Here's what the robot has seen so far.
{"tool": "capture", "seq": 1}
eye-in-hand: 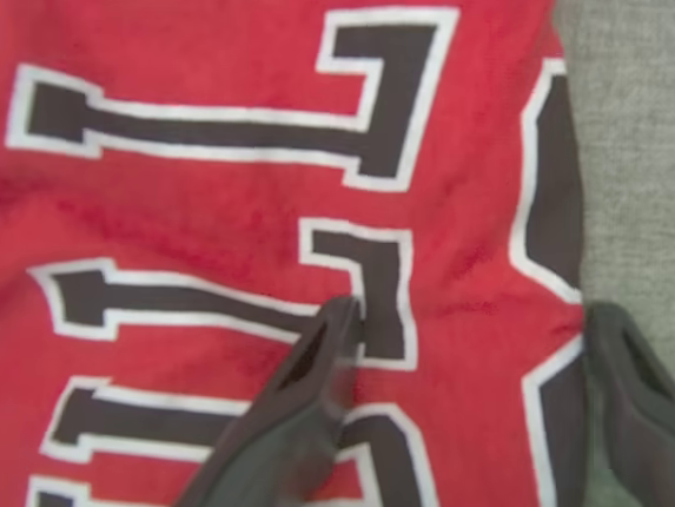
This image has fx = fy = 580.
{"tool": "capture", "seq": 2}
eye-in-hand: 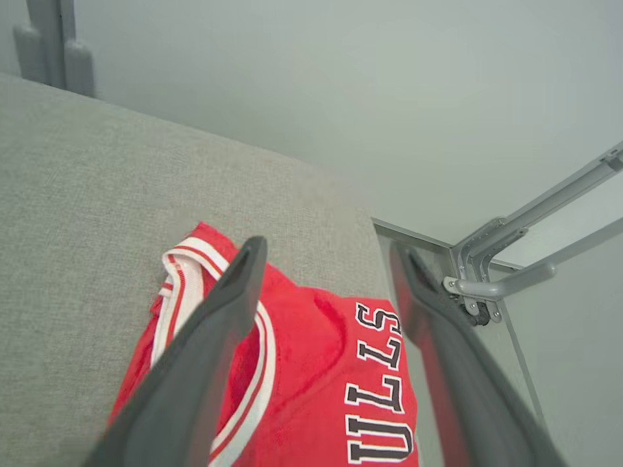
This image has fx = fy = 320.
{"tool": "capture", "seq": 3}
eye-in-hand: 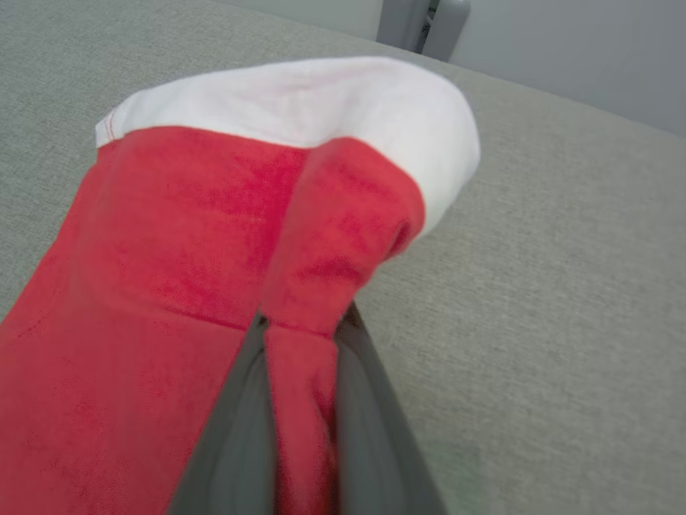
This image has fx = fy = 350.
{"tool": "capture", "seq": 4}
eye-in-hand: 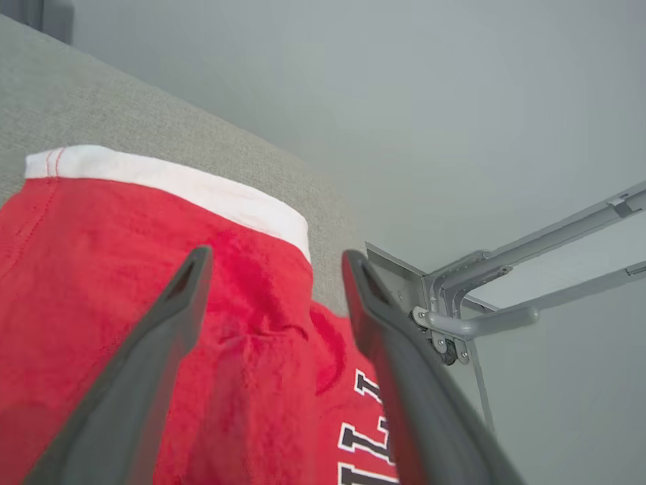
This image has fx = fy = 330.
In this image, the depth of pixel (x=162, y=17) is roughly 43.2cm.
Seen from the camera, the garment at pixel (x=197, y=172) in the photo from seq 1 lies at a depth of 10.4cm.
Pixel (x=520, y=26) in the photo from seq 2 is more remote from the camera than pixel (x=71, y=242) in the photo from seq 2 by 25.5cm.
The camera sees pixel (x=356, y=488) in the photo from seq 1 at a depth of 8.8cm.
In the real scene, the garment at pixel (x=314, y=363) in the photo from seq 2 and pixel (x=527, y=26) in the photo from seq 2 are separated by 59.8cm, point to point.
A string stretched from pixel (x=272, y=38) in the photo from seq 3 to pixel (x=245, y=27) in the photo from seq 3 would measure 2.4cm.
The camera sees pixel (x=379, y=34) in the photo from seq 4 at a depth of 47.7cm.
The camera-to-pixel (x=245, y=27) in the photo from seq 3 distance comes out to 24.1cm.
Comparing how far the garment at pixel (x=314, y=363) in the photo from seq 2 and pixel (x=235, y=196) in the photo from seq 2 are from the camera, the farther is pixel (x=235, y=196) in the photo from seq 2.
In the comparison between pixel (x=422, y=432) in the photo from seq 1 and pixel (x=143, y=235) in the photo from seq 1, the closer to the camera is pixel (x=422, y=432) in the photo from seq 1.
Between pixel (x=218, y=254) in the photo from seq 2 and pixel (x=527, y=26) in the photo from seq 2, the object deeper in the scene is pixel (x=527, y=26) in the photo from seq 2.
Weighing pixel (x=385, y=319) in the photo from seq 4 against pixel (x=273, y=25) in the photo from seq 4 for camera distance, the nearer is pixel (x=385, y=319) in the photo from seq 4.
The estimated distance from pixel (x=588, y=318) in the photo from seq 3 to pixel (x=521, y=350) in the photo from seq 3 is 3.9cm.
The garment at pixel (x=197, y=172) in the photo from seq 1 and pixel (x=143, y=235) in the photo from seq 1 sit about 1.5cm from each other.
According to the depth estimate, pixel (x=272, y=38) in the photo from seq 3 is 23.8cm from the camera.
